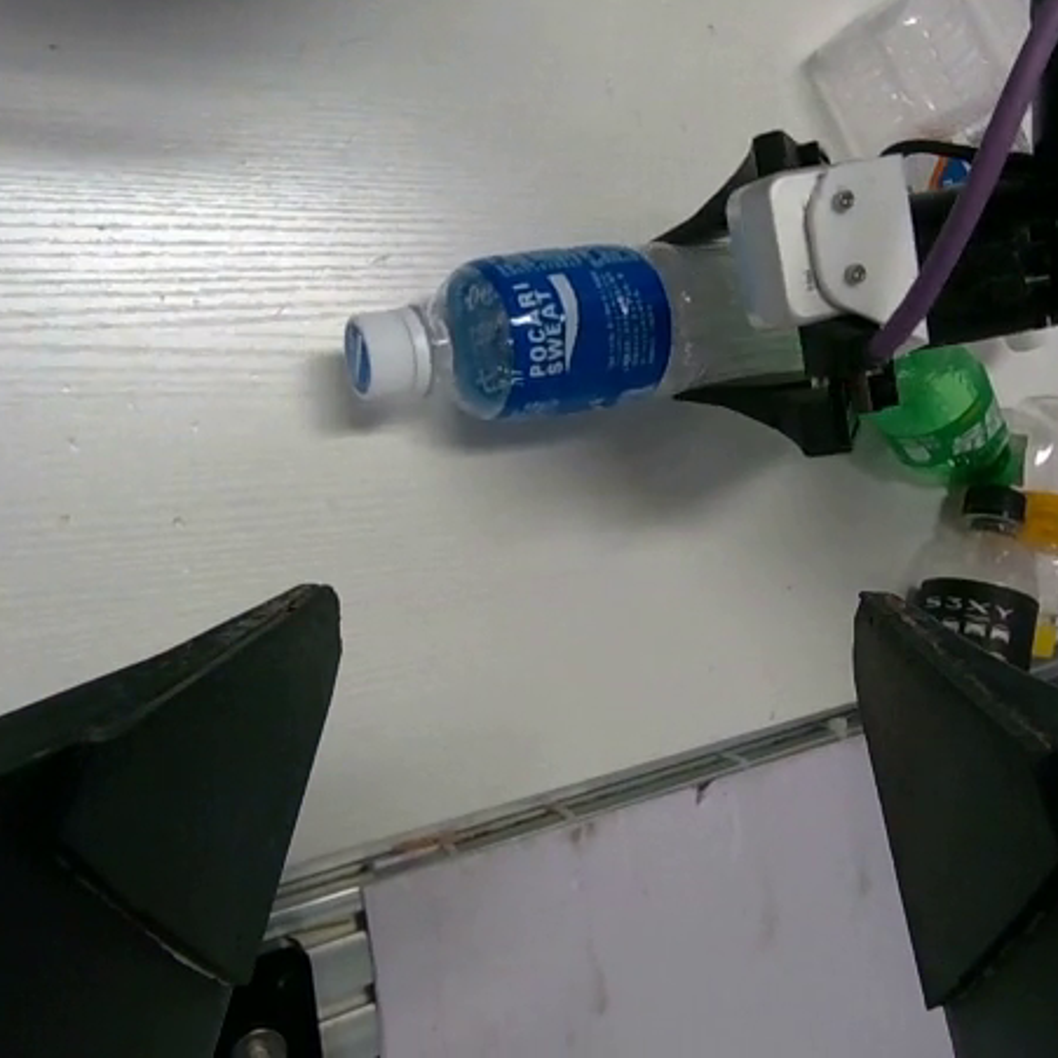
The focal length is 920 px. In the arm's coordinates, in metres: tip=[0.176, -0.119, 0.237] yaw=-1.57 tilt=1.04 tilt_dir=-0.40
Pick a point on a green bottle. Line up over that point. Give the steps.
Green bottle: at (941, 430)
Spot straight below the gripper: (282, 565)
Offset right in the image ≈ 0.294 m
Offset up in the image ≈ 0.063 m
Image right, in the arm's axes = (cos(yaw), sin(yaw)) = (cos(-1.57), sin(-1.57)) = (0.001, -1.000)
Image up, in the arm's axes = (-sin(yaw), cos(yaw)) = (1.000, 0.001)
Move = offset right * image right + offset up * image up = 0.294 * (0.001, -1.000) + 0.063 * (1.000, 0.001) = (0.063, -0.294) m
Target = tip + move = (0.176, -0.119) + (0.063, -0.294) = (0.239, -0.413) m
Length of the move = sqrt(0.063^2 + (-0.294)^2) = 0.301 m
Lined up before moving (within 0.02 m)? 0.301 >= 0.02, so no
